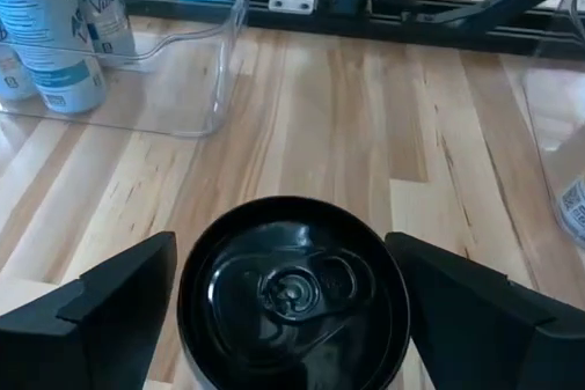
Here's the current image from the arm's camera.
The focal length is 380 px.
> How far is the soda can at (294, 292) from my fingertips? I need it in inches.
0.8 inches
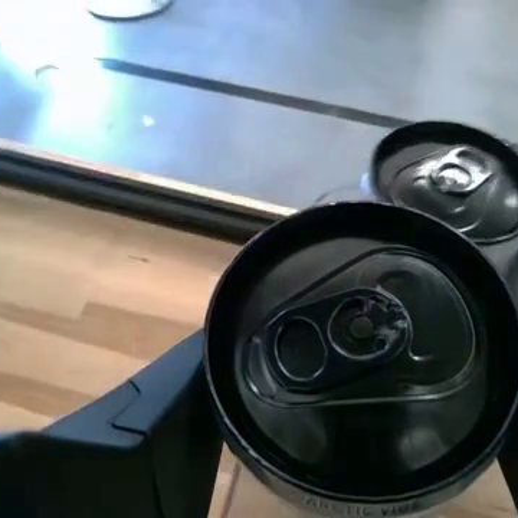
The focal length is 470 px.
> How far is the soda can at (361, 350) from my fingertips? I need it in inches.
1.0 inches
